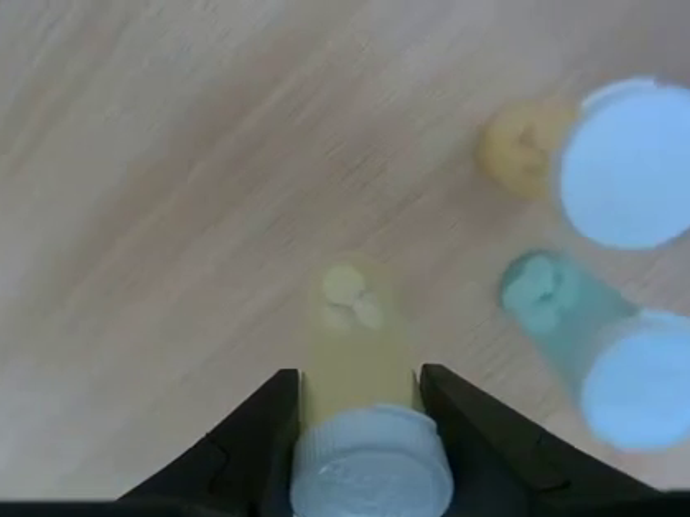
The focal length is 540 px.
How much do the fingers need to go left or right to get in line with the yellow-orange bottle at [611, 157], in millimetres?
In the left-right direction, the yellow-orange bottle at [611, 157] is displaced from the claw by 38mm to the right.
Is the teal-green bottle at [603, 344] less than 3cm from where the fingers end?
No.
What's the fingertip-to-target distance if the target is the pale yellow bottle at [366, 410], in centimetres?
The gap between the jaw tips and the pale yellow bottle at [366, 410] is about 2.4cm.
